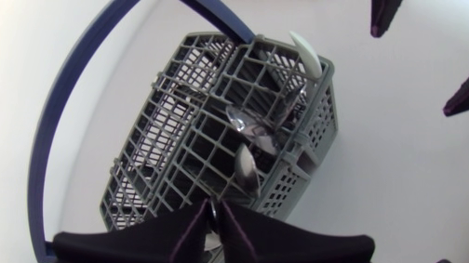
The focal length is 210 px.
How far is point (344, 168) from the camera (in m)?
0.19
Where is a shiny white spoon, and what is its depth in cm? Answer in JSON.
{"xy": [306, 51], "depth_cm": 9.1}
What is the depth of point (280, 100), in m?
0.12
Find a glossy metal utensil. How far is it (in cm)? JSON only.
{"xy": [245, 172], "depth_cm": 11.3}
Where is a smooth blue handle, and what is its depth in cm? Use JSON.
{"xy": [43, 139], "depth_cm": 7.9}
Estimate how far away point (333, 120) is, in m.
0.17
